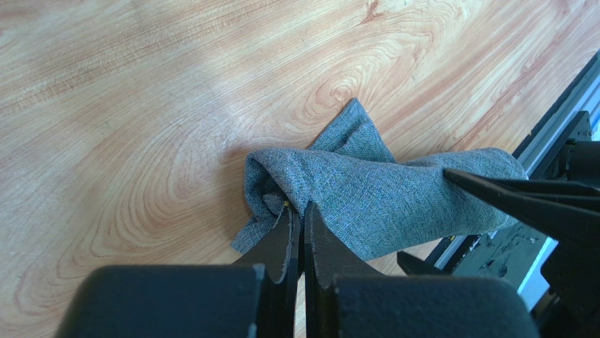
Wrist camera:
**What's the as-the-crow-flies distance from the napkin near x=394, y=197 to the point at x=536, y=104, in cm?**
32.7 centimetres

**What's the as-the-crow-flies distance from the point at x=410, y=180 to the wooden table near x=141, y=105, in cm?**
14.6 centimetres

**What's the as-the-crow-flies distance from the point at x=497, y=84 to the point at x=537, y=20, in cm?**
12.3 centimetres

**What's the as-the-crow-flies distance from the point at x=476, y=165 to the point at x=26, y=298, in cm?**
25.3 centimetres

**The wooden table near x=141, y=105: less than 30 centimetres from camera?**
Yes.

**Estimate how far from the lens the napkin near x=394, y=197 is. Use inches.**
The napkin near x=394, y=197 sits about 6.6 inches away.

